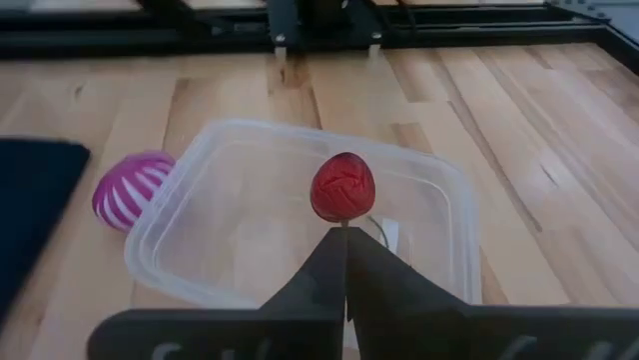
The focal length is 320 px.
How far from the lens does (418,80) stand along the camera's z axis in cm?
34.8

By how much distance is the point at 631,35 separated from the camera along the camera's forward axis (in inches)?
15.41

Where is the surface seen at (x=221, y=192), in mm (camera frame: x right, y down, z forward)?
(-72, 8, 245)

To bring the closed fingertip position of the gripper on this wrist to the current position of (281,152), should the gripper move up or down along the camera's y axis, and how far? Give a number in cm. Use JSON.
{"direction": "up", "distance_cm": 3.9}

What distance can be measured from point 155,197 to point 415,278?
154mm

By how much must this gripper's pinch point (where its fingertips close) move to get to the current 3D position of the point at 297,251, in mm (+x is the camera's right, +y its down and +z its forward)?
(-24, 28, 108)

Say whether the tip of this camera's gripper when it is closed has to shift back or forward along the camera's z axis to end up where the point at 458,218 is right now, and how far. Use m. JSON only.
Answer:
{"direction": "forward", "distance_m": 0.070}

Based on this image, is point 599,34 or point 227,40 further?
point 599,34

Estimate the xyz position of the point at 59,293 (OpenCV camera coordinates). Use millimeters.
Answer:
(-155, 67, 193)

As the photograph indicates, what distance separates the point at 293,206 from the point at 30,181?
0.613 feet

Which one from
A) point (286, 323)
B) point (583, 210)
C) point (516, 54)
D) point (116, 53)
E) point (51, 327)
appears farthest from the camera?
point (516, 54)

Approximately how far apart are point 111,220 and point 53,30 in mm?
296

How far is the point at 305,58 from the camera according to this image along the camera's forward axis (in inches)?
14.35

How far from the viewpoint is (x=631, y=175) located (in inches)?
10.83

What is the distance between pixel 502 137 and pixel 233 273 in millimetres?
263

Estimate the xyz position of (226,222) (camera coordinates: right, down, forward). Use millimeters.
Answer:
(-64, 28, 229)

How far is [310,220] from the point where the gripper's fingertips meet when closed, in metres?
0.125

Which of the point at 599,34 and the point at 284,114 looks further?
the point at 599,34

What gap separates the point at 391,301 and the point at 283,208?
18.1cm

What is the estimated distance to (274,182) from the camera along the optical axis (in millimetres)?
253

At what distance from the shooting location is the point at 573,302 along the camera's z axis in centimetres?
20.4

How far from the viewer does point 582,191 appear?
0.262 m

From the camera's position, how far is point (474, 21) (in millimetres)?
414

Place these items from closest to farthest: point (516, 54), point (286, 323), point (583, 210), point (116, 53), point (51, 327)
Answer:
point (286, 323)
point (51, 327)
point (583, 210)
point (116, 53)
point (516, 54)

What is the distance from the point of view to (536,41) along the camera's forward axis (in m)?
0.407

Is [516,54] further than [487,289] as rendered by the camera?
Yes

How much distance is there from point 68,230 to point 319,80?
0.253m
